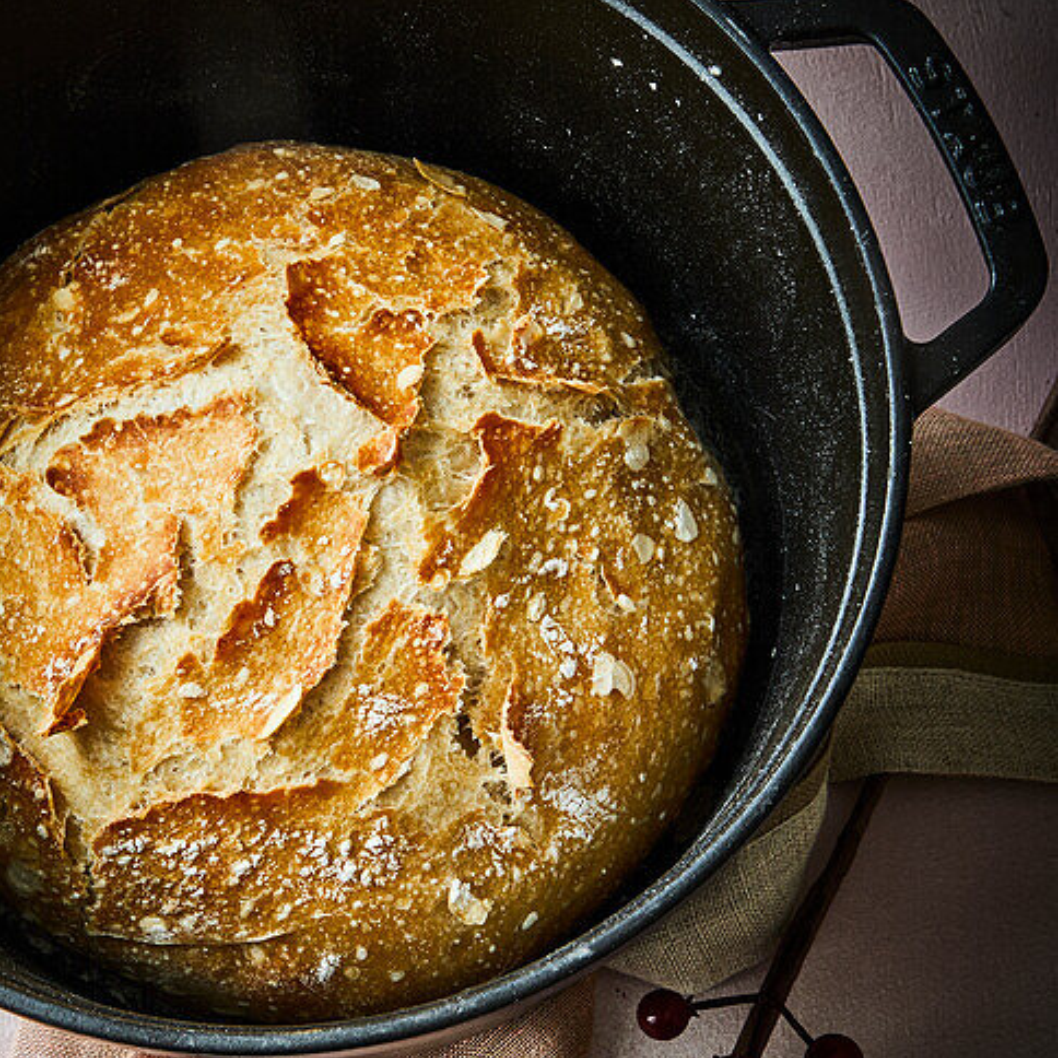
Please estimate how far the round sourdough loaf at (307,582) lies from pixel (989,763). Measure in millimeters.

197 millimeters

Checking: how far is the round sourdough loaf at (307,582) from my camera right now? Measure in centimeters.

42.2 centimeters

